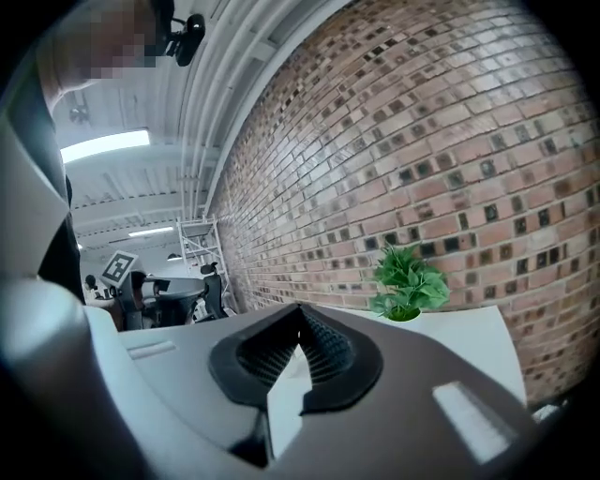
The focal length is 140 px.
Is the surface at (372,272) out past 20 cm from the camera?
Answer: yes
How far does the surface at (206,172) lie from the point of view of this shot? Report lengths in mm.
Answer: 2313 mm
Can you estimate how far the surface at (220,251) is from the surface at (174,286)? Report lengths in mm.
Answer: 2344 mm
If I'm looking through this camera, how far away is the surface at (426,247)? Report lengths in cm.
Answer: 35.9 cm
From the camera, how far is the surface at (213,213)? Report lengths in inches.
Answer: 94.7 in
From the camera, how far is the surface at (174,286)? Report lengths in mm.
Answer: 171 mm
